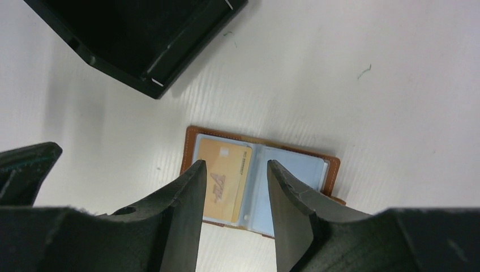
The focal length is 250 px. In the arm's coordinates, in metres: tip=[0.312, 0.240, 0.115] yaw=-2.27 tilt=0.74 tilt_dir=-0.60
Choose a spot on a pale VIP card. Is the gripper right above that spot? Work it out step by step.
Pale VIP card: pixel (227, 156)
Spot straight below the gripper: (246, 138)
Gap right in the image: about -0.019 m
Gap up in the image: about -0.018 m
Image right, in the arm's axes = (cos(yaw), sin(yaw)) = (cos(-2.27), sin(-2.27)) = (-0.644, -0.765)
Image up, in the arm's axes = (-sin(yaw), cos(yaw)) = (0.765, -0.644)
Move = gap right * image right + gap up * image up = -0.019 * (-0.644, -0.765) + (-0.018) * (0.765, -0.644) = (-0.002, 0.026) m
Goal = tip + move = (0.312, 0.240) + (-0.002, 0.026) = (0.310, 0.266) m
Length of the move = sqrt((-0.002)^2 + 0.026^2) = 0.026 m
Lined up (within 0.02 m)? 0.026 >= 0.02, so no
